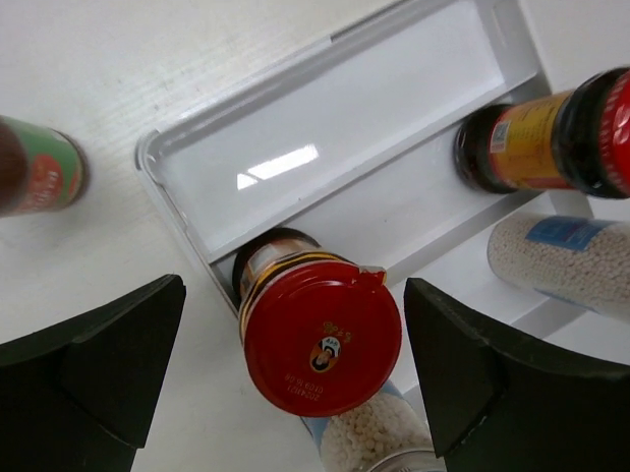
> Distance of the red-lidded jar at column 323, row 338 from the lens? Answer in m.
0.157 m.
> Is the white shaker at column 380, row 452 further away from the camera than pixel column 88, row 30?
No.
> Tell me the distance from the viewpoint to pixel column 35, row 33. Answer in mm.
246 mm.
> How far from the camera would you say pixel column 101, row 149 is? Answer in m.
0.262 m.
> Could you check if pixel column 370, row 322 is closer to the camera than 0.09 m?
No.
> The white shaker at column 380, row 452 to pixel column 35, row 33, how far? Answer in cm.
31.1 cm.
